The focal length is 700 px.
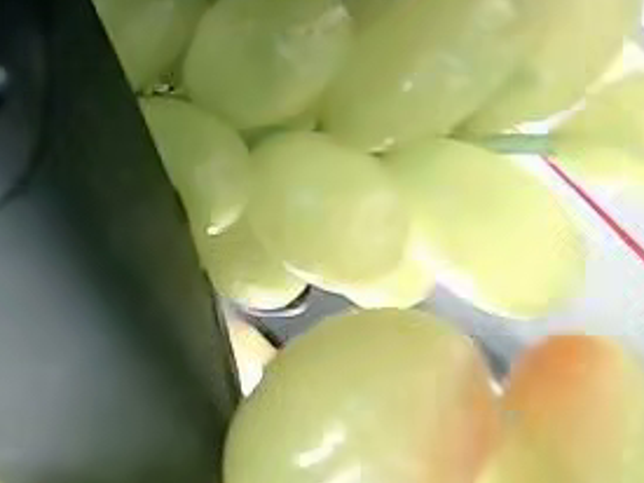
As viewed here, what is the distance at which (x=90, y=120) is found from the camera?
6.3cm

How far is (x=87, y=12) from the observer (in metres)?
0.066

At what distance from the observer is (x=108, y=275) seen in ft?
0.222

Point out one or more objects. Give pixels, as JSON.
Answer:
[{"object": "green grapes", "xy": [361, 432]}]

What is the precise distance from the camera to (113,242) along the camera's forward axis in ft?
0.222

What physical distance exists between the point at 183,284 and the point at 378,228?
0.037 meters

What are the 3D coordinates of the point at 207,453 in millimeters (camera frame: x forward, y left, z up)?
(88, 14, -26)

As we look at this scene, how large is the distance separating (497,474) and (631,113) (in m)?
0.066

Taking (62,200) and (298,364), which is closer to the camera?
(62,200)

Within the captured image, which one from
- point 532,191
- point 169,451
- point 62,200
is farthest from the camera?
point 532,191

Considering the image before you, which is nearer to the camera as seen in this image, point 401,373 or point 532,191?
point 401,373

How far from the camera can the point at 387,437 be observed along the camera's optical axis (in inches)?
3.33

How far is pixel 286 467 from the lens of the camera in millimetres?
85

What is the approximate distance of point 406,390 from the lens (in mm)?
87

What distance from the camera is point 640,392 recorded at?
0.121m

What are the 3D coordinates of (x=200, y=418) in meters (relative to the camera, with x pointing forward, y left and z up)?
(0.085, 0.015, -0.021)

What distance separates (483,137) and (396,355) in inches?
2.03
